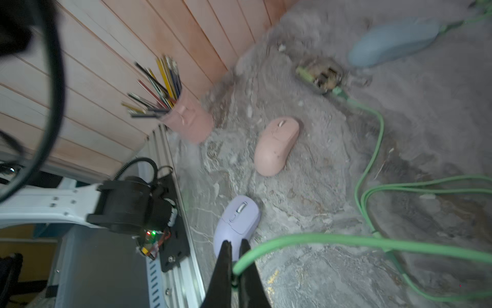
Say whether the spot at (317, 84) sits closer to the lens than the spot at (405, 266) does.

no

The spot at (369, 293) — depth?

Roughly 19.4 cm.

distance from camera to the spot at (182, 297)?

Somewhere near 30.7 cm.

